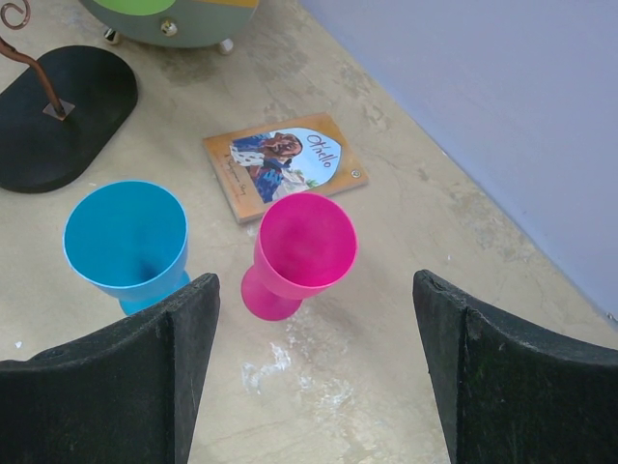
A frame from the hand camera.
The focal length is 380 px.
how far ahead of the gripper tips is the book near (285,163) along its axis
0.320 meters

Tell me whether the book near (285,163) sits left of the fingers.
yes

